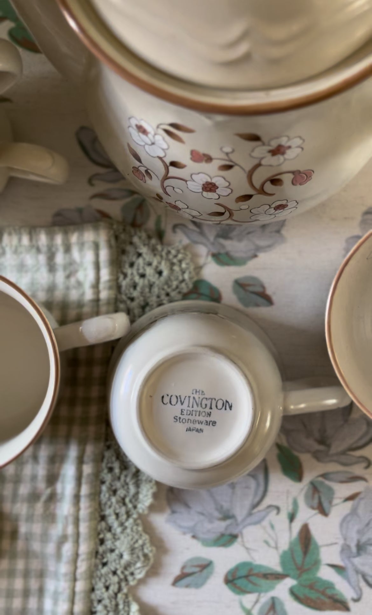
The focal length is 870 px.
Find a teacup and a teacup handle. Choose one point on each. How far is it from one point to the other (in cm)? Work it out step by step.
Teacup: at (202, 393), depth ≈ 40.6 cm
Teacup handle: at (92, 331), depth ≈ 39.7 cm
Gap in the image plane ≈ 5.9 cm
Depth gap = 40.6 - 39.7 = 0.9 cm
Total distance = √(gap in the image plane² + depth gap²) = √(5.9² + 0.9²) = 6.0 cm
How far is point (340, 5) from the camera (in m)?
0.29
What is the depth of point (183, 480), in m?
0.40
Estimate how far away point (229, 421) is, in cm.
40.3
